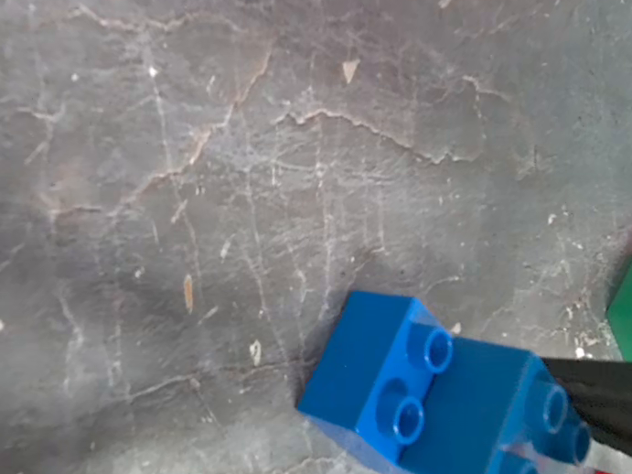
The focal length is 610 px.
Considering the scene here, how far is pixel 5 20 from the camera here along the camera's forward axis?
9.9 cm

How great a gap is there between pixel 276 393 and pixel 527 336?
0.338 feet

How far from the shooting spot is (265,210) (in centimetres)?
13.7

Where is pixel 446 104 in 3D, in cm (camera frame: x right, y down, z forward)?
(3.4, -3.4, 18.0)

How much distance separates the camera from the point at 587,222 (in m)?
0.234

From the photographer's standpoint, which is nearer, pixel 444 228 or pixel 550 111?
pixel 444 228

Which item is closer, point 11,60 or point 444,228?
point 11,60

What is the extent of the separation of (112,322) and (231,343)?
0.028 metres

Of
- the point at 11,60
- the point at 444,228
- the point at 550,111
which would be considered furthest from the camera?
the point at 550,111

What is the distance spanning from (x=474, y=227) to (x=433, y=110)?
0.116 ft

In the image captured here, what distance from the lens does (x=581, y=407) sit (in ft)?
0.488

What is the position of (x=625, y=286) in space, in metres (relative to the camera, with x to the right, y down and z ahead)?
(0.112, 0.018, 0.250)

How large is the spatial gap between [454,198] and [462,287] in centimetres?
2.4

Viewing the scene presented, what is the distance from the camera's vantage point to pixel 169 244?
120mm

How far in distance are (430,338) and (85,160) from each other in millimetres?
81

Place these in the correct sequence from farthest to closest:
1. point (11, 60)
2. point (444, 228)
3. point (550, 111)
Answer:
1. point (550, 111)
2. point (444, 228)
3. point (11, 60)

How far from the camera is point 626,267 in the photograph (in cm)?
25.5

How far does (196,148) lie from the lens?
124mm

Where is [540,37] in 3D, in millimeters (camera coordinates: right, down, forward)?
(68, -58, 212)

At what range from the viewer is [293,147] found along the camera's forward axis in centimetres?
14.2

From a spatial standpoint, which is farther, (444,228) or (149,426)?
(444,228)

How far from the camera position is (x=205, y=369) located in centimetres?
12.6

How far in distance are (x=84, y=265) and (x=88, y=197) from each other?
0.012m
